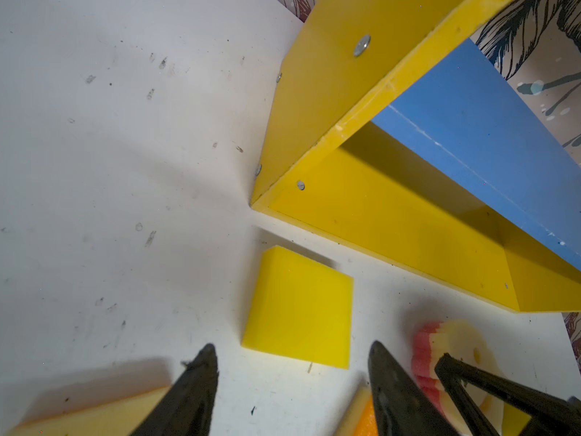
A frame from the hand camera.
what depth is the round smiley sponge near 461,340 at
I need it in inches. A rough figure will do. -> ~11 in.
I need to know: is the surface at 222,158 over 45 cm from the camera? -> No.
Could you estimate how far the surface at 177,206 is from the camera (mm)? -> ~189 mm.
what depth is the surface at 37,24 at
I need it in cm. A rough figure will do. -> ~18 cm.
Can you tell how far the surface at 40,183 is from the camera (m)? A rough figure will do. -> ~0.15 m.
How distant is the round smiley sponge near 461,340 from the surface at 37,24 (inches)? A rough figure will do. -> ~18 in.
